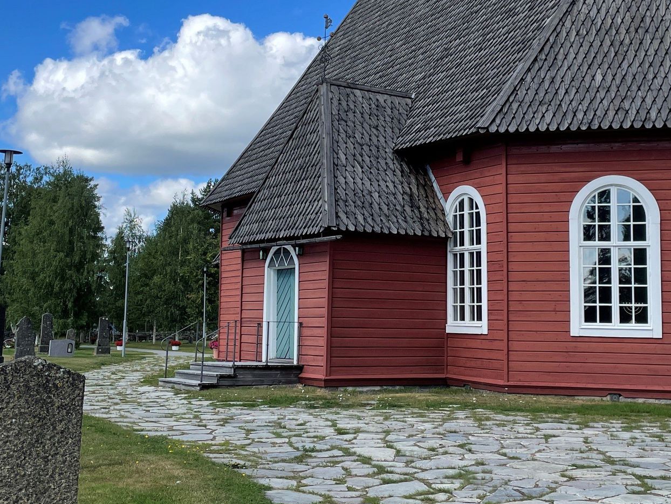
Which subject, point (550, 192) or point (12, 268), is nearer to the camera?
point (550, 192)

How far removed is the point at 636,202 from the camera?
593 inches

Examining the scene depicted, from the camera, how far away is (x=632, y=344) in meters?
14.9

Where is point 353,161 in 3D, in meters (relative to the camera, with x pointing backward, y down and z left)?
(-17.93, -1.79, -0.38)

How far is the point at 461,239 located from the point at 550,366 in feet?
10.4

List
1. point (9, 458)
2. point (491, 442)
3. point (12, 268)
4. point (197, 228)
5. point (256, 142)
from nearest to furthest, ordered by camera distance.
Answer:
point (9, 458), point (491, 442), point (256, 142), point (12, 268), point (197, 228)

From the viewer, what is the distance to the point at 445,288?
17731 mm

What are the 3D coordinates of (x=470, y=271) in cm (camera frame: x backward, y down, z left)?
(-1720, 37, -258)

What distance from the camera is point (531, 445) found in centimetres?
997

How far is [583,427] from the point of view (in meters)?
11.8

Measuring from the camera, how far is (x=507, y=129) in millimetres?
15240

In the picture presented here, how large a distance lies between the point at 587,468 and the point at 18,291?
41.1 meters

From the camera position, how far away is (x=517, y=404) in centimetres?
1483

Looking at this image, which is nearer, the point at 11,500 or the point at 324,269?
the point at 11,500

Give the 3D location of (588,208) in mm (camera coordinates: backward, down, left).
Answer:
(-15433, -748, -4381)

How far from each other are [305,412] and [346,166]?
18.7 feet

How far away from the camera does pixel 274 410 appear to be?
14.1 metres

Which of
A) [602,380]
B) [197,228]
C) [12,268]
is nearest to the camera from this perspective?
[602,380]

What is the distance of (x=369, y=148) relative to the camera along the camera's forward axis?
18371 mm

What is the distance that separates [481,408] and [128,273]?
32320 millimetres

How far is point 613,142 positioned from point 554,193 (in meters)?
1.32

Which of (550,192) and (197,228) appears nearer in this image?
(550,192)

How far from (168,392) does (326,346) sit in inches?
126
